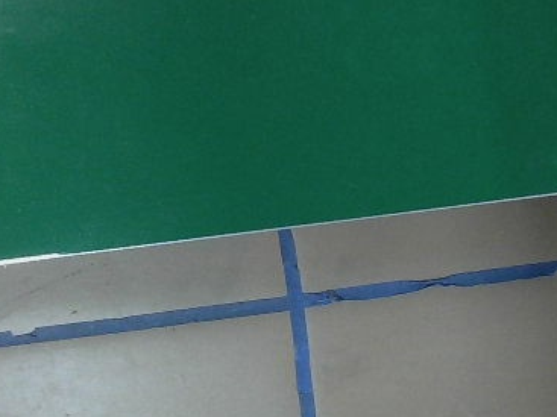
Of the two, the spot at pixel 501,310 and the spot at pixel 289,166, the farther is the spot at pixel 501,310.
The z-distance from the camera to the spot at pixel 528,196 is 398 mm.
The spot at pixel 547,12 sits 401 mm from the camera.
